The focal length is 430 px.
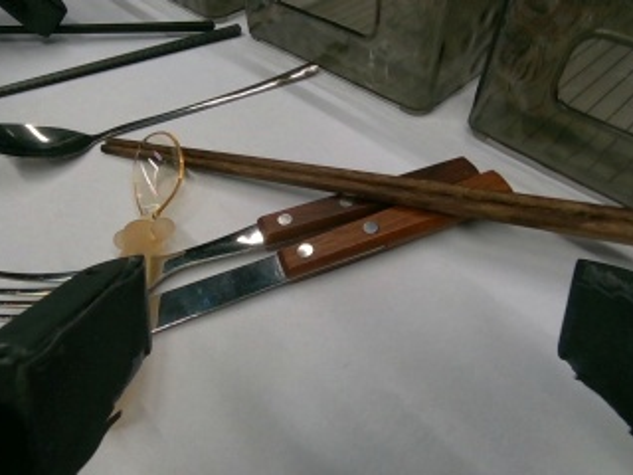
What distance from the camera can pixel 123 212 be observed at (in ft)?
0.627

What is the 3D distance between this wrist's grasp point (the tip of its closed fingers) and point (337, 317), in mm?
46

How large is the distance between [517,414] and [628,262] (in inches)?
3.14

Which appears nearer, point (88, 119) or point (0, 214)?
point (0, 214)

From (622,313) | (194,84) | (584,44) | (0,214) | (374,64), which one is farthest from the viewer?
(194,84)

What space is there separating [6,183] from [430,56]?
21.6cm

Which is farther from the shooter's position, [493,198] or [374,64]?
[374,64]

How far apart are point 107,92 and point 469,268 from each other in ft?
0.756

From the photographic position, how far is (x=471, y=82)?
245 millimetres

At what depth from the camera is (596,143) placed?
0.173 metres

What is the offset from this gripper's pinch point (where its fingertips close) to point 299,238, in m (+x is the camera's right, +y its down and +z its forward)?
(-0.014, -0.006, 0.059)

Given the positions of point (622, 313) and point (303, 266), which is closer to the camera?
point (622, 313)

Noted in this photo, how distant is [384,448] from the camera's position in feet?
0.411

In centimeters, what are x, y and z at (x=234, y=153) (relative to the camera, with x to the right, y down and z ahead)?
(-3.8, -3.9, 19.9)

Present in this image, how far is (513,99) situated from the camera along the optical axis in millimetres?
189

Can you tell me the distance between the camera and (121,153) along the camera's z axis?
215 mm

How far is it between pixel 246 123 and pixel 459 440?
17.8cm

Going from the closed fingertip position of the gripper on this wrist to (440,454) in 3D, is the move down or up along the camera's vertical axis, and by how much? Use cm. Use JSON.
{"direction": "down", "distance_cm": 5.6}

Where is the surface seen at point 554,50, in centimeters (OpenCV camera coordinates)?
(9.2, -7.2, 16.6)

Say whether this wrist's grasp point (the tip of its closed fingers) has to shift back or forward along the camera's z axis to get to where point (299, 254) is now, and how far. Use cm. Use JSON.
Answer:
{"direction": "forward", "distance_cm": 4.7}

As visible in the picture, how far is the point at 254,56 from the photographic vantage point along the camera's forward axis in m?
0.276

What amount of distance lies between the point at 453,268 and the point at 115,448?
130 millimetres

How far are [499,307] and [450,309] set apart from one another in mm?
17

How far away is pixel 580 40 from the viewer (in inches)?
6.23

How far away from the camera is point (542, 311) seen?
0.498 feet

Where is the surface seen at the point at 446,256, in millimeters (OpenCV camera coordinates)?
(50, 7, 169)

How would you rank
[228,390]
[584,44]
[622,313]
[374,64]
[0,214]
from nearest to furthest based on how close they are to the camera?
[622,313], [228,390], [584,44], [0,214], [374,64]
